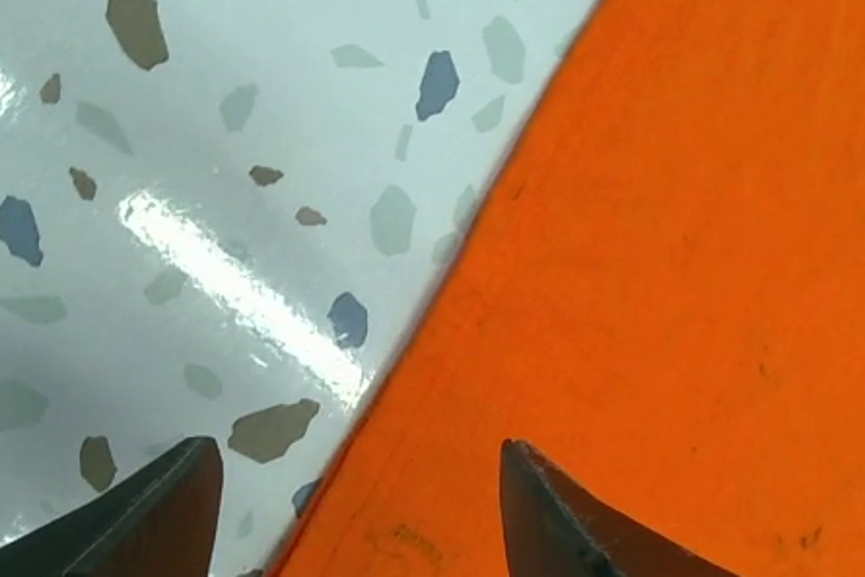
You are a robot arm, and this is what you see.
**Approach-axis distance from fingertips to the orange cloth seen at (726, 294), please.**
approx. 0.124 m

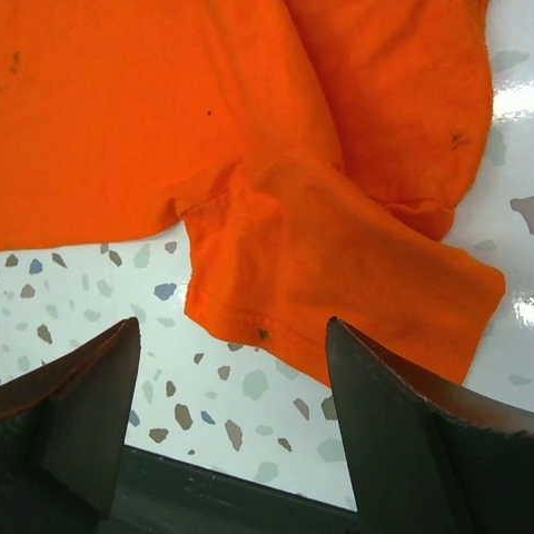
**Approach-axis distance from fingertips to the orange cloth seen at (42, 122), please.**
approx. 0.209 m

